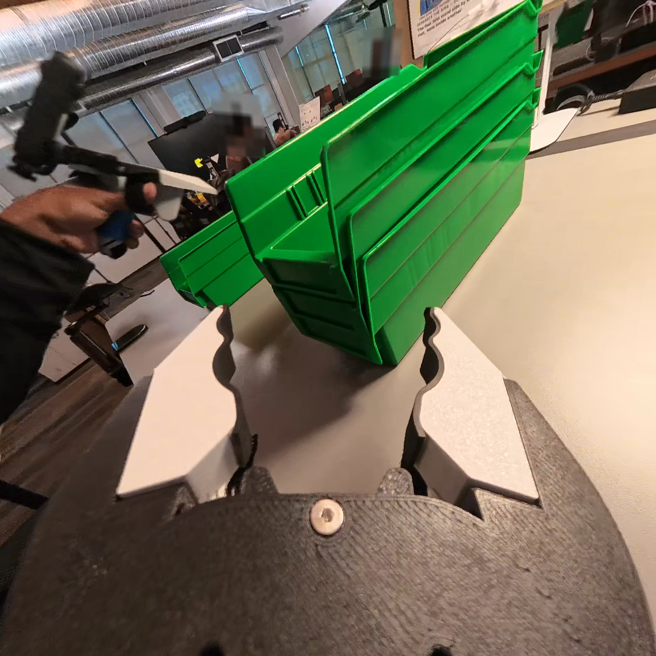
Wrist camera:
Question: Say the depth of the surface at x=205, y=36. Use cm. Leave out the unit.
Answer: 472.9

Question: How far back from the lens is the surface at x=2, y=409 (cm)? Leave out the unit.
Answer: 32.1

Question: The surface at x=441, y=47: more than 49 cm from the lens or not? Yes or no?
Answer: No

